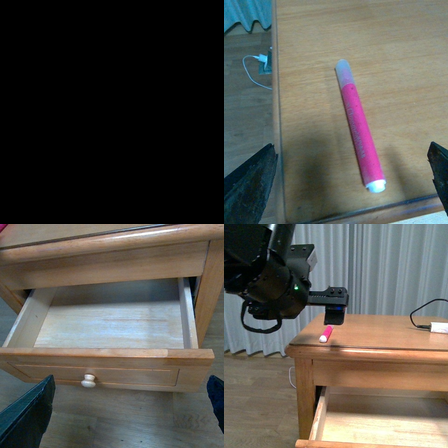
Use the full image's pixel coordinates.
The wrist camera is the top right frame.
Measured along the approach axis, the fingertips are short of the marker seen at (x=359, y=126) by 5.1 cm.
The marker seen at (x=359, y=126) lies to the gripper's right.
